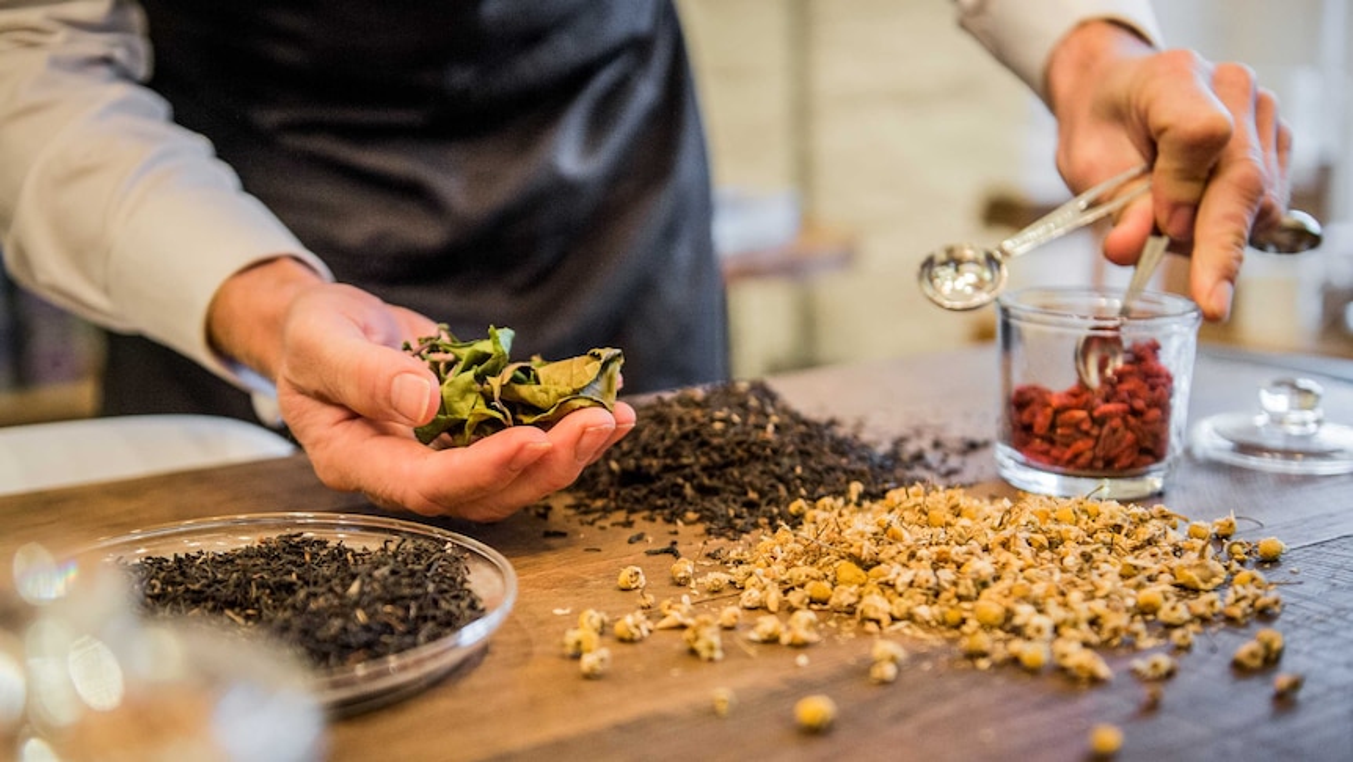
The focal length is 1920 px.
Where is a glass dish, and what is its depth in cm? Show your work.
Pixel: (350, 534)
Opposite edges: (99, 541), (488, 638)
Apparent span = √((488 - 99)² + (638 - 541)²) = 401 px
True span ≈ 14.9 cm
Distance = focal length × true span / apparent span = 1920 × 14.9 / 401 = 71.3 cm
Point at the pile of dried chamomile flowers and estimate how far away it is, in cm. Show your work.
Pixel: (975, 578)
Opposite edges: (573, 635), (1270, 585)
Apparent span = √((1270 - 573)² + (635 - 585)²) = 699 px
True span ≈ 26.9 cm
Distance = focal length × true span / apparent span = 1920 × 26.9 / 699 = 73.9 cm
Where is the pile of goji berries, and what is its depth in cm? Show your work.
Pixel: (1099, 418)
Opposite edges: (1011, 442), (1170, 398)
Apparent span = √((1170 - 1011)² + (442 - 398)²) = 165 px
True span ≈ 7.3 cm
Distance = focal length × true span / apparent span = 1920 × 7.3 / 165 = 84.9 cm
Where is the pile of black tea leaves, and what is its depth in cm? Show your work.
Pixel: (747, 462)
Opposite edges: (581, 475), (986, 443)
Apparent span = √((986 - 581)² + (475 - 443)²) = 406 px
True span ≈ 18.6 cm
Distance = focal length × true span / apparent span = 1920 × 18.6 / 406 = 88.0 cm
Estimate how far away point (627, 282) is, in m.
1.072
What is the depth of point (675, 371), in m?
1.109
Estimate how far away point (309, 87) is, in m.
1.016
